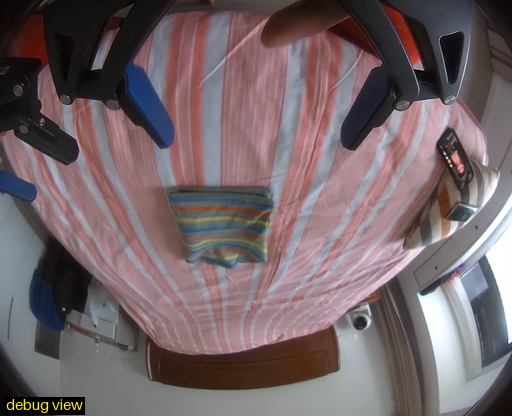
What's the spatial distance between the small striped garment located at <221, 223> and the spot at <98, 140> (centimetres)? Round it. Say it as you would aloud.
twenty-nine centimetres
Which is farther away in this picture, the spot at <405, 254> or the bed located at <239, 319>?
the bed located at <239, 319>
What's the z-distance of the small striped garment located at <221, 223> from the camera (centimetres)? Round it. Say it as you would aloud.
forty centimetres
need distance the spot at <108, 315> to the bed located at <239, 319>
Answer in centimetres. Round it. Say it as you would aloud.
one hundred seventeen centimetres
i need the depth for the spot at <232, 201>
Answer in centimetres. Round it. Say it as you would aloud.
thirty-six centimetres
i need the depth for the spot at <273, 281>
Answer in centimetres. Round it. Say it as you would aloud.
sixty-four centimetres
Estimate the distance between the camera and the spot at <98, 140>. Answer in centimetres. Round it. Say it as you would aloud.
twenty-three centimetres
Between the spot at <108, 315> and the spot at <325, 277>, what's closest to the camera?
the spot at <325, 277>
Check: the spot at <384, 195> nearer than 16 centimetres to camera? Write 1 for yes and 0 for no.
0
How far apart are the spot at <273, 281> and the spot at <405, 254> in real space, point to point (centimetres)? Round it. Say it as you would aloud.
fifty-eight centimetres
